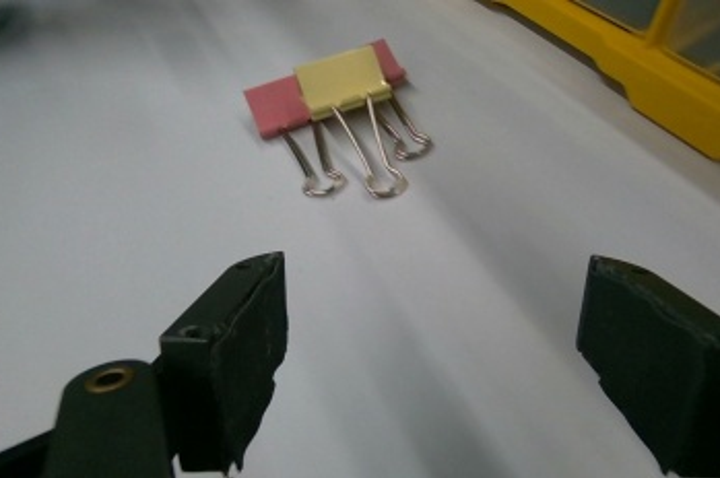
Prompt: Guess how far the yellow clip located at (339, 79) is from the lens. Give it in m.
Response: It's about 0.221 m away.

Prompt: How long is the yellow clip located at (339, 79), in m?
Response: Roughly 0.040 m at its longest.

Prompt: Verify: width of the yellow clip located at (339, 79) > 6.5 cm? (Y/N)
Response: N

